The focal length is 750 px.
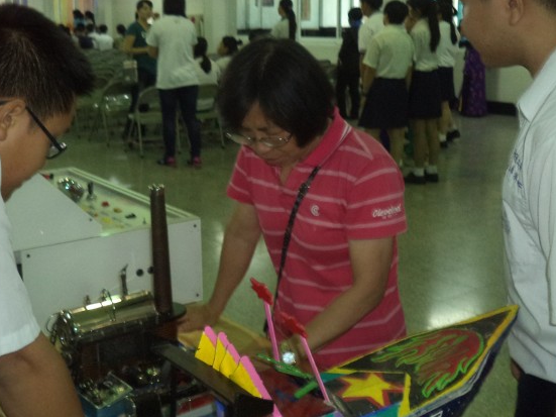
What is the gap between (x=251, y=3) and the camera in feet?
40.8

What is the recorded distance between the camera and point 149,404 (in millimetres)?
1211

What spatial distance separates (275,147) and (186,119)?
522 cm

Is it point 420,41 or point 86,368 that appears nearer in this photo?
point 86,368

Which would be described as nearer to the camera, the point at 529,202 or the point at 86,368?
the point at 529,202

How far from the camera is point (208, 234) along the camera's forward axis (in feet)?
15.9

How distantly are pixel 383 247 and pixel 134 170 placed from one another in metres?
5.47

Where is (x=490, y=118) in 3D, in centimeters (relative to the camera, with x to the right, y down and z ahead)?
(274, -116, 979)

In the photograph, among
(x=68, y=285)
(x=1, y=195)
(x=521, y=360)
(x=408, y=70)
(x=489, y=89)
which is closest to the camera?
(x=1, y=195)

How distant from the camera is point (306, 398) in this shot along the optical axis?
1.06 meters

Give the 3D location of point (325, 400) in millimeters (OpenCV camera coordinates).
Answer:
(63, 258, 1044)

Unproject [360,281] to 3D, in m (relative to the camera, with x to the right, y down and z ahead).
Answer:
(0.17, 0.15, 1.57)

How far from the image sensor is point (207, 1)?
1165 centimetres

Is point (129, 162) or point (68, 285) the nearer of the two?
point (68, 285)

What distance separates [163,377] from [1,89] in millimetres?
591

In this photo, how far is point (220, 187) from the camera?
6.06 m

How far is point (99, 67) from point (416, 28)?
13.5 feet

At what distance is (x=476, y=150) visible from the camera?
301 inches

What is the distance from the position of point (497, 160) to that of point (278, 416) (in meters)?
6.53

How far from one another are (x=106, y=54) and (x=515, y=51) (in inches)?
353

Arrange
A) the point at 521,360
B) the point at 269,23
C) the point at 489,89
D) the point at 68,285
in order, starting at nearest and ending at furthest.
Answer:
the point at 521,360
the point at 68,285
the point at 489,89
the point at 269,23

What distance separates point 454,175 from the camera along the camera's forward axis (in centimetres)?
656

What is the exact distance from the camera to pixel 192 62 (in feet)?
21.5
